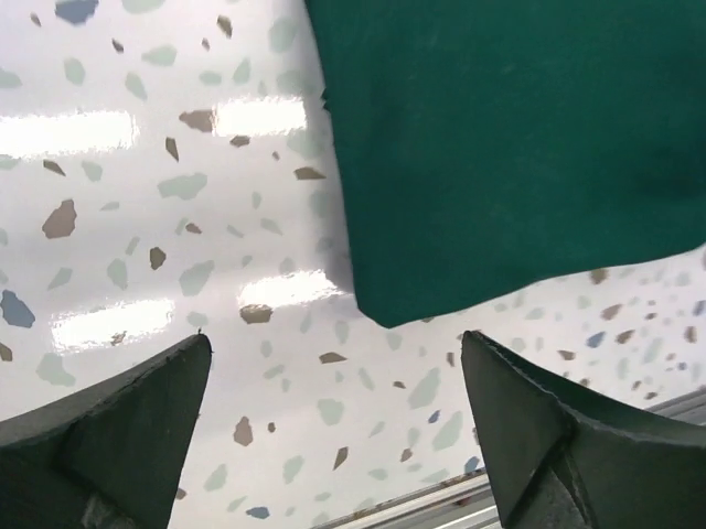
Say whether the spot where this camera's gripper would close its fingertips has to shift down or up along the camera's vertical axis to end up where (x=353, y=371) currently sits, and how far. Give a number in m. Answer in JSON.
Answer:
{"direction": "down", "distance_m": 0.045}

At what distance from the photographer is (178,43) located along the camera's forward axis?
21.9cm

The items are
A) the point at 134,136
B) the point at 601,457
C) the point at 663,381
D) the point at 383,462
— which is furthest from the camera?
the point at 663,381

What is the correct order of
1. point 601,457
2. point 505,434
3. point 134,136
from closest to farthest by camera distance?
1. point 601,457
2. point 505,434
3. point 134,136

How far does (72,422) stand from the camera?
7.7 cm

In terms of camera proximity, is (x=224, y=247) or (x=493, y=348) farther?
(x=224, y=247)

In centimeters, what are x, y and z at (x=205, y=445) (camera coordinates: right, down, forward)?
(-9.6, 11.1, 26.7)

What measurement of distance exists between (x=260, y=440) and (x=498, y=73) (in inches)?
10.42

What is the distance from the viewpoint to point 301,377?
27.8 cm

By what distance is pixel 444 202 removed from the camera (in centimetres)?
24.3

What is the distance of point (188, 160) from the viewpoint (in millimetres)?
231

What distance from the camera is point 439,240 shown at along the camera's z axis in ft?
0.809

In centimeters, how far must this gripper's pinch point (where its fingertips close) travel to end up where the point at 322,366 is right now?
14.0

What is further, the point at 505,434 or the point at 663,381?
the point at 663,381

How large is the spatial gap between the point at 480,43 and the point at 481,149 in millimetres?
56

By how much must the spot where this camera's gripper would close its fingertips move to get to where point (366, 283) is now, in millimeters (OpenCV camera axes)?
(12, -16, 93)

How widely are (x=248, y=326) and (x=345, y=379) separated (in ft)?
0.247

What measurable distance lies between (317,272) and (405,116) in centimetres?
10.5

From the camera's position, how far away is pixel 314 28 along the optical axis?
216 millimetres

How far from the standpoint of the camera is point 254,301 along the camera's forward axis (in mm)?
258

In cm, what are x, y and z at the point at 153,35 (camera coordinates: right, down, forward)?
(-10.4, -11.7, 21.5)

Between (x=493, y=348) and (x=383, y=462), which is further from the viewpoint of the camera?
(x=383, y=462)

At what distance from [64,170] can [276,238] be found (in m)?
0.112

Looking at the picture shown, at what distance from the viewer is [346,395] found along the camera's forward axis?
29.1 cm

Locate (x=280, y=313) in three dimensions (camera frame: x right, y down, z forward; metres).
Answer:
(-0.049, 0.028, 0.265)

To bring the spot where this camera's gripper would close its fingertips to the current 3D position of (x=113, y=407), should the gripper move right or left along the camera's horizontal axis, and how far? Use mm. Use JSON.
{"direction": "left", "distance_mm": 43}

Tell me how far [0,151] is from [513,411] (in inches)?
9.84
